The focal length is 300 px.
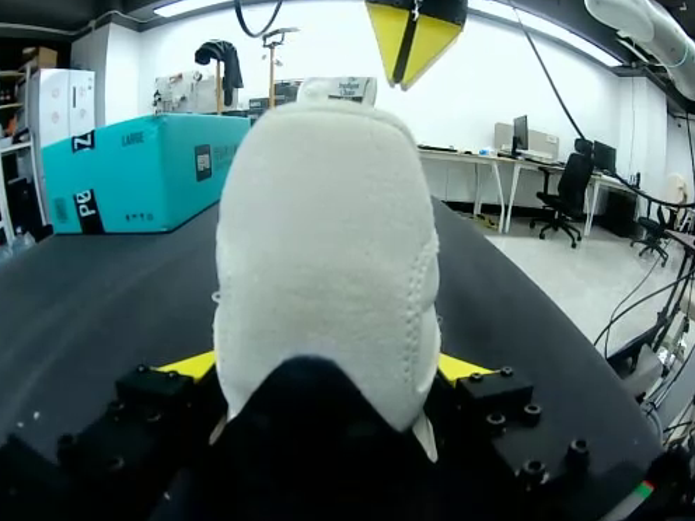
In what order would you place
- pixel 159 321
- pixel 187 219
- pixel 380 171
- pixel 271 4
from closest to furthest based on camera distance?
pixel 380 171
pixel 159 321
pixel 187 219
pixel 271 4

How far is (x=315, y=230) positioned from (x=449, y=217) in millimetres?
405

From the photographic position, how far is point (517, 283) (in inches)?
9.62

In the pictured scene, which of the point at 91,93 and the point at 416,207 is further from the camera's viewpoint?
the point at 91,93

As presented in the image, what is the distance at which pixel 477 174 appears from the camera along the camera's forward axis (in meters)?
3.05

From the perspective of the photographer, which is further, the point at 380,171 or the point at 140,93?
the point at 140,93

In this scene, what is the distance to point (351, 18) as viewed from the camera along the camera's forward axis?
7.781 feet

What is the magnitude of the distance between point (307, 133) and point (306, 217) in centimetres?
2.0

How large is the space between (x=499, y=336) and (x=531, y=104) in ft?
12.47

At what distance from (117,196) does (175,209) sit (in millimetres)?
94

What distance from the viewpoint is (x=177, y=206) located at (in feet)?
1.14

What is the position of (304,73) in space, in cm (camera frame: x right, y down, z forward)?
(-41.1, -195.6, 262.2)

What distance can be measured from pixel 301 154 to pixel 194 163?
0.40m

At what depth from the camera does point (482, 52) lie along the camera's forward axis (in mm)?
2466

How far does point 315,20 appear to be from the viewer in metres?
2.37

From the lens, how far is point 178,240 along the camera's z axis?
1.036ft

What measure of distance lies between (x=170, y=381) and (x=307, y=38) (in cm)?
339.2

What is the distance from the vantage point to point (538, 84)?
2555mm

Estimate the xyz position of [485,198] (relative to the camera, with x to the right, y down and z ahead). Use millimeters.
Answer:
(1665, -725, 3212)

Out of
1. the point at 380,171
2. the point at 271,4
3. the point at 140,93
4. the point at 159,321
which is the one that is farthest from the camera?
the point at 140,93

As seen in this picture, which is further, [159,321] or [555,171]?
[555,171]

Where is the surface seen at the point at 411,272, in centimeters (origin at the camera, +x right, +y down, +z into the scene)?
(1.5, 0.3, 6.9)

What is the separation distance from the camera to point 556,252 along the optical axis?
2.27m
